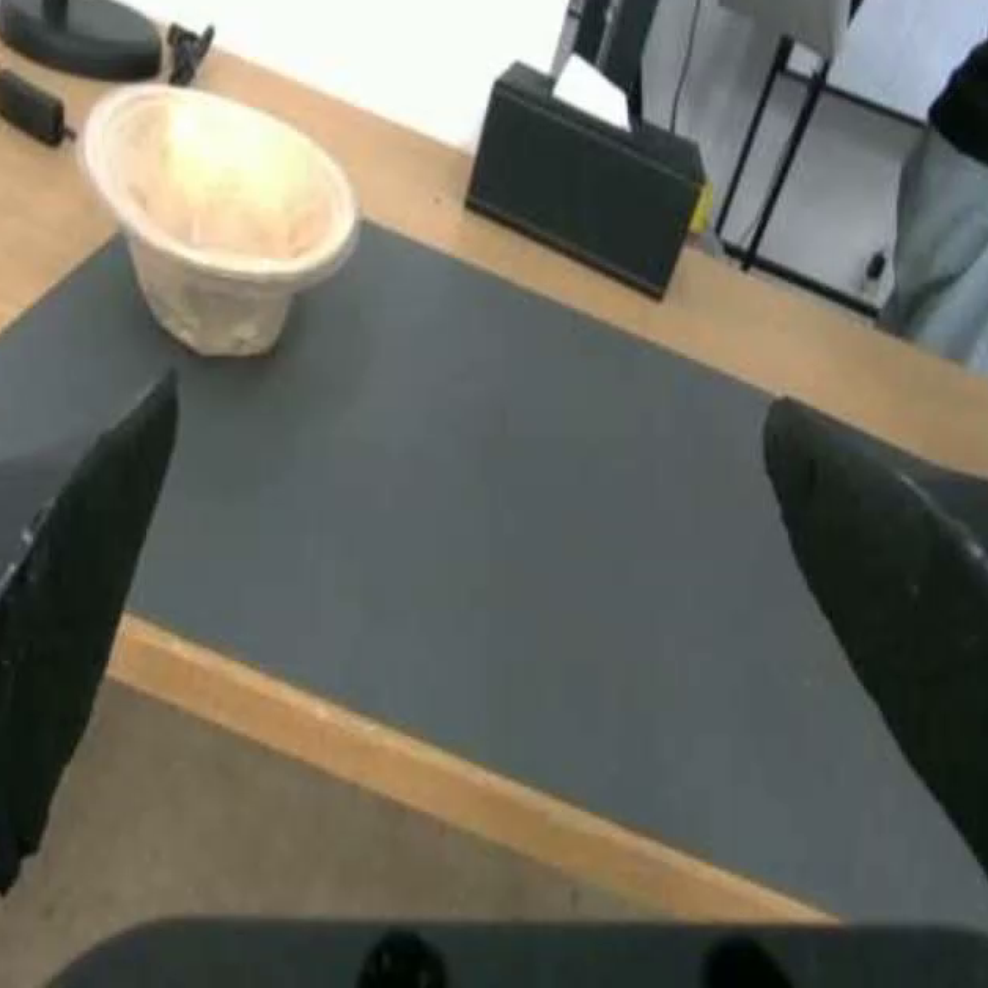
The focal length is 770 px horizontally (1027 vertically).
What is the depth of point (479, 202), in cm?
69.2
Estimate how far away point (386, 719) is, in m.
0.299
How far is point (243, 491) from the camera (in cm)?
35.8
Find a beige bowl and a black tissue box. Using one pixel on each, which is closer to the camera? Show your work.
Beige bowl: pixel (235, 211), depth ≈ 48.4 cm
Black tissue box: pixel (612, 195), depth ≈ 65.9 cm
Compare the depths: 48.4 < 65.9
Closer: beige bowl
